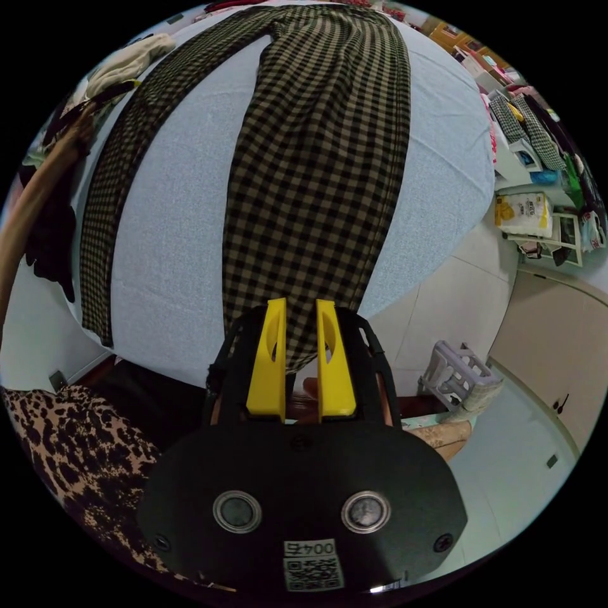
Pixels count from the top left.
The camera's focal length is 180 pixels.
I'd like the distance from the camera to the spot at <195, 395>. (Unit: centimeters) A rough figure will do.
34 cm
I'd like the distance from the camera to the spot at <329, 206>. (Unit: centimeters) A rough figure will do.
20 cm
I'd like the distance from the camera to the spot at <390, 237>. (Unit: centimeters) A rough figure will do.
21 cm
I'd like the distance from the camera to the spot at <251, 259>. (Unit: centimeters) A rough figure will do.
23 cm
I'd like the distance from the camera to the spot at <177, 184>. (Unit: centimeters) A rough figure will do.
19 cm
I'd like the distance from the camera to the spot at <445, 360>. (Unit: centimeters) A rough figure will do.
128 cm
